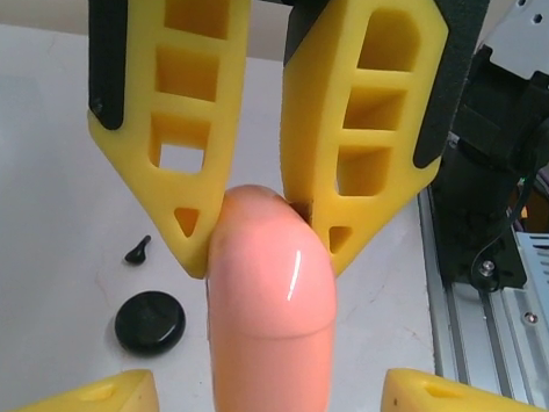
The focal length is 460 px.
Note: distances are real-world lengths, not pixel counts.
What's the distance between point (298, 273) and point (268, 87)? 0.547 m.
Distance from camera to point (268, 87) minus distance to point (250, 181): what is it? 0.137 m.
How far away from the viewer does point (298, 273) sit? 0.070 m.
